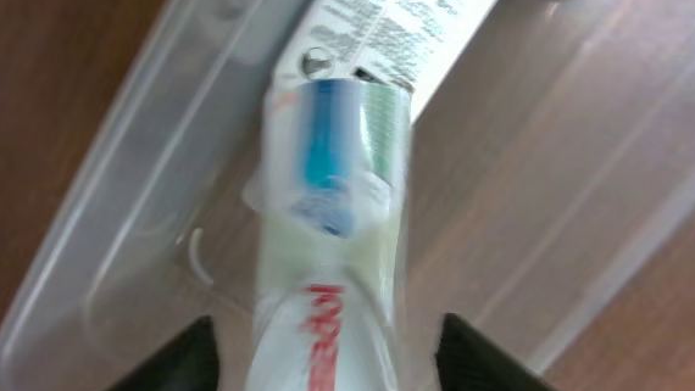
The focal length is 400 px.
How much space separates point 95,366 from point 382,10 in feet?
0.80

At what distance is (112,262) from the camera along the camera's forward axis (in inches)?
8.30

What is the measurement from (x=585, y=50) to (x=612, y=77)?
0.02 meters

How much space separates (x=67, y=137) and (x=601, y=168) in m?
0.27

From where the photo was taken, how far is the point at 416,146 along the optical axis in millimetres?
197

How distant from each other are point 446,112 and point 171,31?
139 millimetres

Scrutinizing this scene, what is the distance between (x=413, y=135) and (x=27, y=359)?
0.26m

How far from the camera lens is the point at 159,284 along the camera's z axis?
0.21m

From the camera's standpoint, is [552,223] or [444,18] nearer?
[444,18]

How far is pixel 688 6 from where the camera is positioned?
0.18m

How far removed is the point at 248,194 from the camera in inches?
7.96

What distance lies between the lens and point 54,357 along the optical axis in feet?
0.73

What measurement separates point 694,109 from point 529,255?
0.10 m

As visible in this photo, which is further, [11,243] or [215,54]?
[11,243]

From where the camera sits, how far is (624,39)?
0.613ft

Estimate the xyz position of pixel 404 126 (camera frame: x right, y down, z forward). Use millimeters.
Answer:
(22, -28, 159)

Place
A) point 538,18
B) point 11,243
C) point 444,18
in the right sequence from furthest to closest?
point 11,243 > point 538,18 > point 444,18

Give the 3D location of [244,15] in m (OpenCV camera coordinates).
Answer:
(-0.049, -0.086, 0.186)

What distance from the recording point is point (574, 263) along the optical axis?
0.21 meters

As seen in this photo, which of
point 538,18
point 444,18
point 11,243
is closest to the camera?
point 444,18

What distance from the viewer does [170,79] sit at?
0.630 ft

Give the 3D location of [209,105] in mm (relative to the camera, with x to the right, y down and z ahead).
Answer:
(-69, -45, 194)

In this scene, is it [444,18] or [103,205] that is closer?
[444,18]
